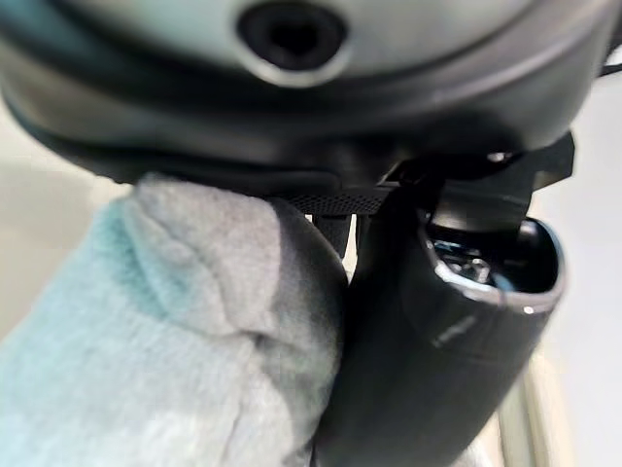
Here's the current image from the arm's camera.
**Camera-to-pixel (544,80) range (metres)?**
0.048 m.

**between pixel (159,413) and pixel (535,18) which is further from camera**
Pixel (159,413).

**How far off is pixel (365,407) from whoever took this picture (metres)?**
0.078 m.

**Find the distance between pixel (451,372) and pixel (147,190). In metres, please.**
0.077 m.

**Judging from the image, how far is pixel (159,413) from pixel (544,80) (metres)?**
0.096 m.

**For the log: distance between pixel (450,418) and pixel (365,407) (metres)?**
0.021 m.

**What's the depth of pixel (147,190) in this frame (metres)?**
0.063 m.

**From where this photo was taken, how far away is pixel (450,418) (metres)?**
0.072 m.

